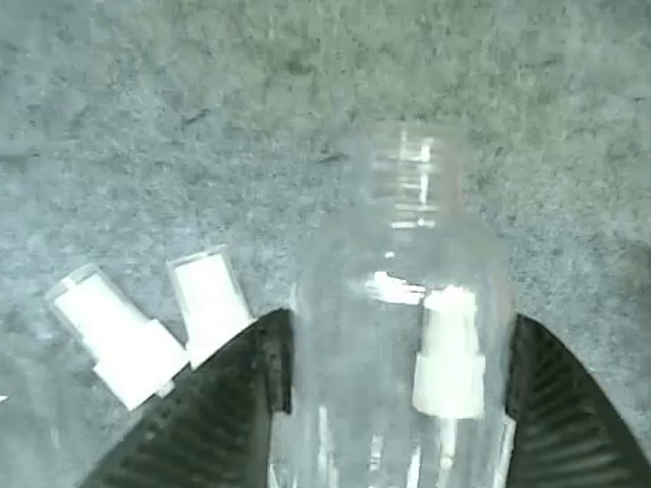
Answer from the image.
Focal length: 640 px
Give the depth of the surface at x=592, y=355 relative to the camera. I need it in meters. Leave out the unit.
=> 0.19
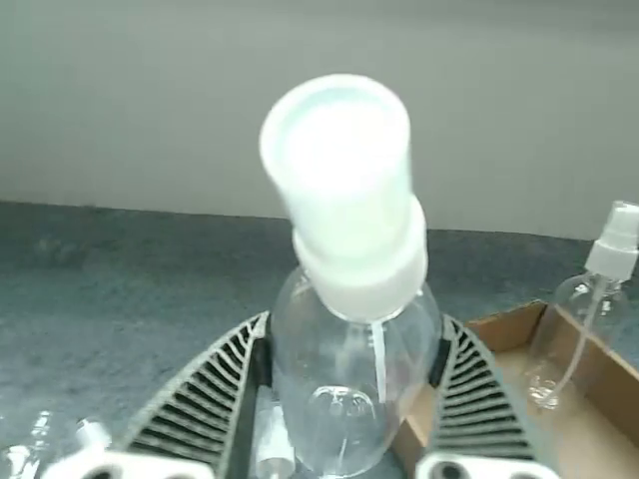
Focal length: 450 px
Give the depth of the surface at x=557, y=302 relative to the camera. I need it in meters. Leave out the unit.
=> 0.28
